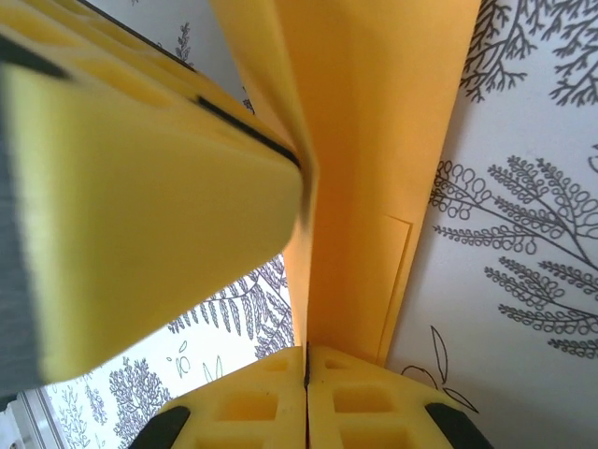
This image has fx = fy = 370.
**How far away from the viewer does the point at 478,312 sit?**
7.1 cm

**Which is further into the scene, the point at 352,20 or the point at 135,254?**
The point at 352,20

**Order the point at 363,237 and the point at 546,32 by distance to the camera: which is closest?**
The point at 546,32

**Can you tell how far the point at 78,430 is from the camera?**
19.9 cm

